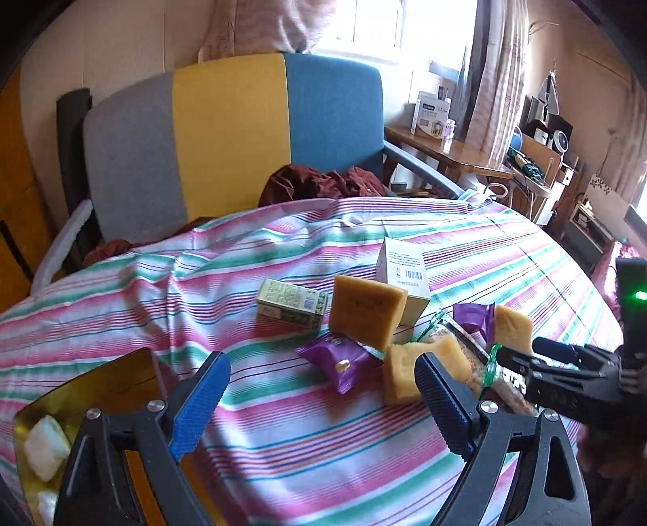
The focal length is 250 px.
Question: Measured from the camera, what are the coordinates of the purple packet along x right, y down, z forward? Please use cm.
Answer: (1.7, 6.6, 21.3)

